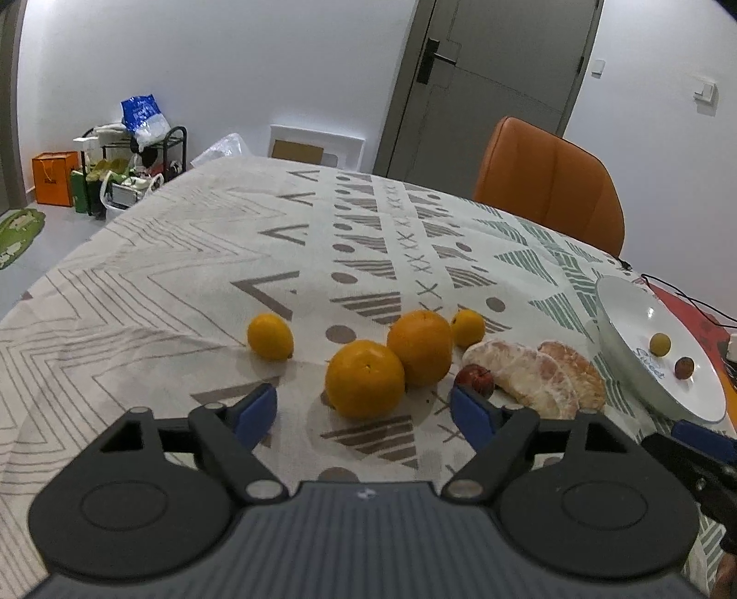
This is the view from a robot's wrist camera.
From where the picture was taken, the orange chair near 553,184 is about 71.5 cm away.
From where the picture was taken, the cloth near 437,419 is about 17.7 cm away.
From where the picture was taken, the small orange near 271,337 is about 17.4 cm away.
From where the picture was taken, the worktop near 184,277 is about 20.9 cm away.
